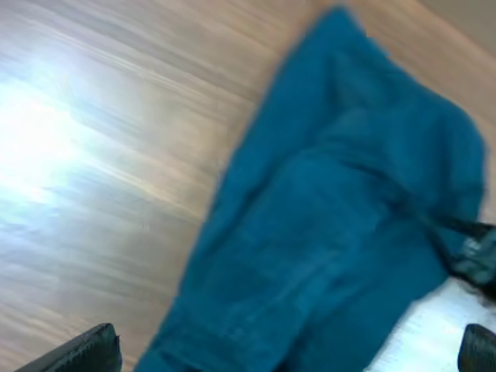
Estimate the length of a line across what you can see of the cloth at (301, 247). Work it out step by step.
Real span: about 24.2 cm
Edges: (213, 203), (410, 302)
Span in the image = sqrt((410 - 213)^2 + (302 - 203)^2) = 220 px
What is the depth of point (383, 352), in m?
0.415
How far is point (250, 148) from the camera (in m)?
0.382
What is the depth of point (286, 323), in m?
0.363
